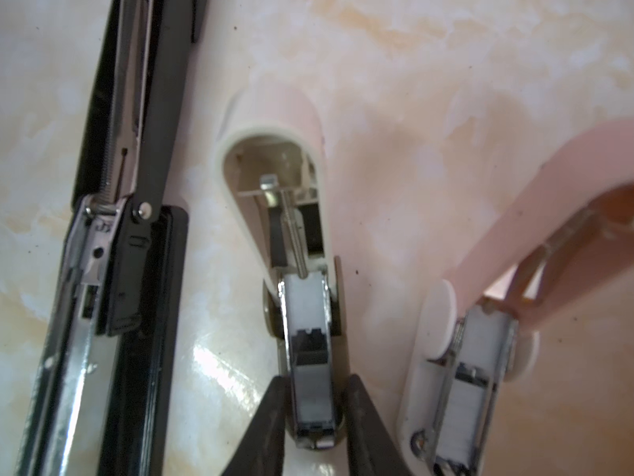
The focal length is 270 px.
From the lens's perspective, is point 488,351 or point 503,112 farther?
point 503,112

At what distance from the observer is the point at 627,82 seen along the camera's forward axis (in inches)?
4.42

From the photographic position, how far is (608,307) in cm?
10.3

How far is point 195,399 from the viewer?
0.361 ft

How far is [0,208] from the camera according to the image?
0.412 ft

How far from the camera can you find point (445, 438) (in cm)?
8.5

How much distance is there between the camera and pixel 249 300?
113mm

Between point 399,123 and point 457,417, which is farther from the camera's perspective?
point 399,123

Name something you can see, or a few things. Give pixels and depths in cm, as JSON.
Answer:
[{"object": "pink-lidded small stapler", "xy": [470, 362], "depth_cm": 8.6}]

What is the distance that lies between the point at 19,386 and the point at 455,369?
18.0 centimetres

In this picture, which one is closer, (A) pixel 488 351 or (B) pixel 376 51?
(A) pixel 488 351

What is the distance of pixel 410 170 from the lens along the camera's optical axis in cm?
11.4

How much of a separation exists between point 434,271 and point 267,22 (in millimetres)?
131

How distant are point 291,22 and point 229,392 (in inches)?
6.20

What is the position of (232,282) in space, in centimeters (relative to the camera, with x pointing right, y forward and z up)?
(-3.6, 11.4, -1.8)

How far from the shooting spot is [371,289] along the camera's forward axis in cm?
11.0

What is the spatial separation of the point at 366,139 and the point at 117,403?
0.458ft

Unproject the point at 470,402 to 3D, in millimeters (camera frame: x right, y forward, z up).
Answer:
(49, 85, -49)
